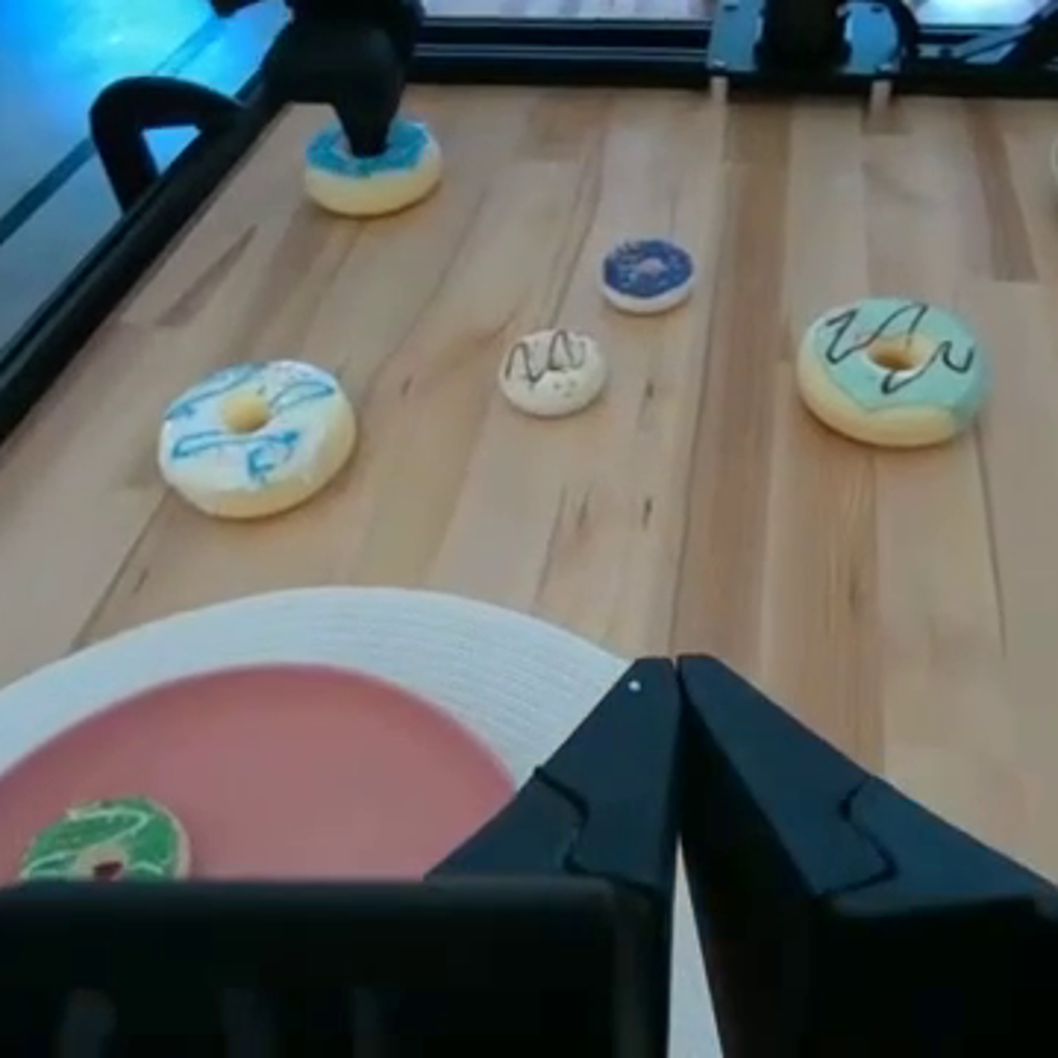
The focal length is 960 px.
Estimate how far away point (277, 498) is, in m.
0.39
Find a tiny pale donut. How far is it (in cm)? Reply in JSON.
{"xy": [891, 357], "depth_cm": 41.9}
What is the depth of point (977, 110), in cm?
62.7
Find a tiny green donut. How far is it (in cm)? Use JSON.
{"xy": [113, 839], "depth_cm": 28.6}
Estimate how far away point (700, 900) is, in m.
0.09
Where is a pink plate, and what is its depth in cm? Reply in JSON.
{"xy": [324, 780], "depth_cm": 30.3}
